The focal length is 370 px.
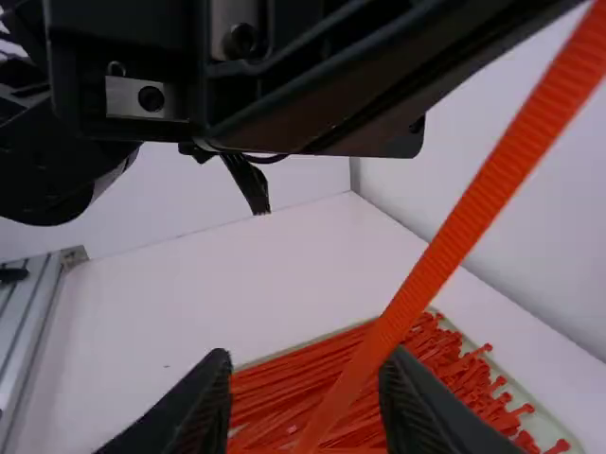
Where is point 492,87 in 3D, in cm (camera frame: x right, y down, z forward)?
(26.6, -20.3, 52.0)

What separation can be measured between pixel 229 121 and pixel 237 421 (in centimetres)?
41.9

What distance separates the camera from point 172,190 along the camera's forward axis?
767 millimetres

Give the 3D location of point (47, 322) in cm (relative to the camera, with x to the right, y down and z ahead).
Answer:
(-40.6, 14.4, 58.2)

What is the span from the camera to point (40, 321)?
560 millimetres

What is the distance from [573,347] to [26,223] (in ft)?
1.88

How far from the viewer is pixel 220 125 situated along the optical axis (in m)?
0.07

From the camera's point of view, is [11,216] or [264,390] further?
[264,390]

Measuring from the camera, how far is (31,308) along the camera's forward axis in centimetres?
57.7

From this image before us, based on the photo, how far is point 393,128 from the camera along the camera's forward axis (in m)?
0.08

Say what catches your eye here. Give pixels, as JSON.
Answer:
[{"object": "strap", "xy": [454, 237]}]

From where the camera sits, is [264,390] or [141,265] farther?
[141,265]

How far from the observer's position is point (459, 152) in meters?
0.61

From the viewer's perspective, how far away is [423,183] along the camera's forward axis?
0.71 metres

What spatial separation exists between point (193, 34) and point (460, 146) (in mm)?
600

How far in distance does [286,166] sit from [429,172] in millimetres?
317

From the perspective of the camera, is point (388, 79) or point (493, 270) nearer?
point (388, 79)

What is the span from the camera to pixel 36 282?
639 mm
